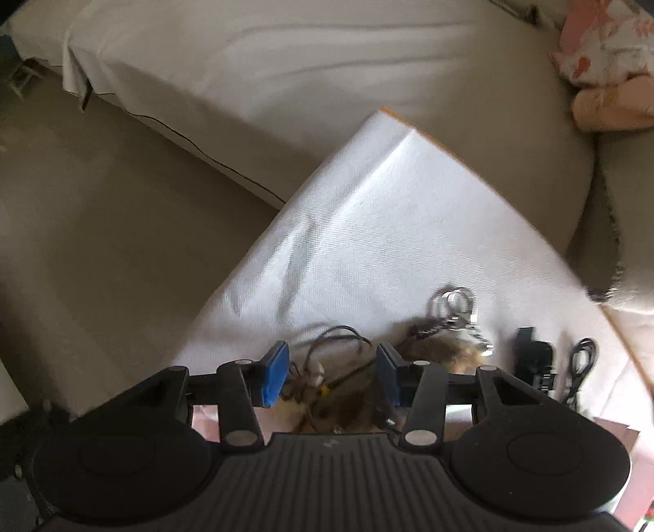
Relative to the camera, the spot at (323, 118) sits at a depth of 30.4 centimetres.
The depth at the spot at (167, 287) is 70.3 centimetres.
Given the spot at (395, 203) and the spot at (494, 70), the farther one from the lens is the spot at (494, 70).
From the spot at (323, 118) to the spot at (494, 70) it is 26.7 centimetres.
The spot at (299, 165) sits 35.2 centimetres from the camera.
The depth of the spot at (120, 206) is 71.7 centimetres.
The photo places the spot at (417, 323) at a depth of 20.2 centimetres.
